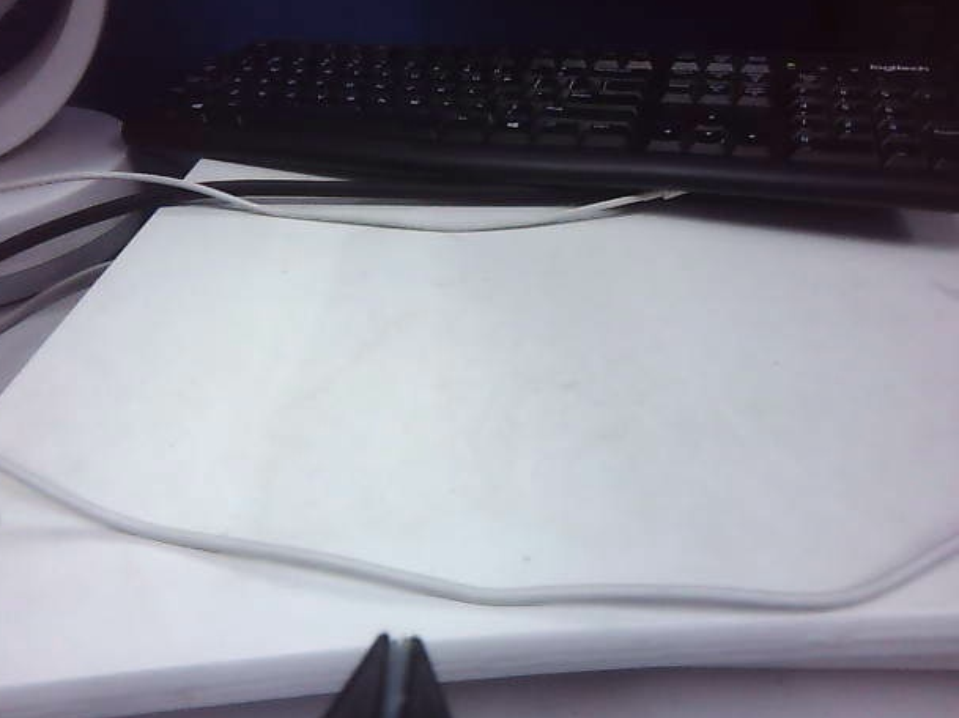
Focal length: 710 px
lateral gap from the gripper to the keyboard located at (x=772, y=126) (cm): 15.2 right
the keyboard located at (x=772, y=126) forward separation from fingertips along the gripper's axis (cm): 29.3
